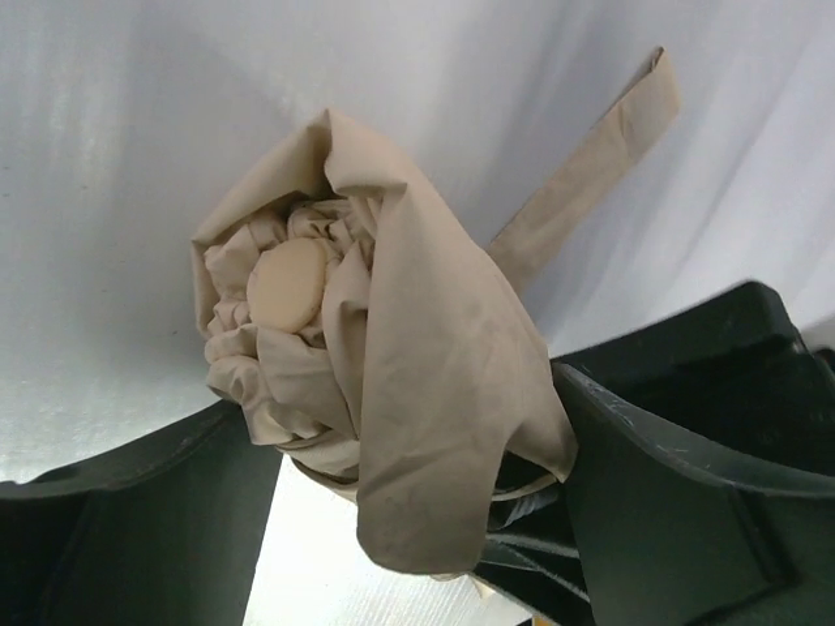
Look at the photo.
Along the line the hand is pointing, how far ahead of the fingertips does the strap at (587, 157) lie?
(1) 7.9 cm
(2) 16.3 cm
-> (1) 7.9 cm
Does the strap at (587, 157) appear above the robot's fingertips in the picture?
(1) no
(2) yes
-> (2) yes
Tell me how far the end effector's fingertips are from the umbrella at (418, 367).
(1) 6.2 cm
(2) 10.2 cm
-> (1) 6.2 cm
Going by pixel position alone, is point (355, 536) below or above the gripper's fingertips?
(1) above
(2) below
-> (2) below
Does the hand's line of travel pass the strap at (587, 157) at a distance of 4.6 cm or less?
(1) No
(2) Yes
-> (1) No
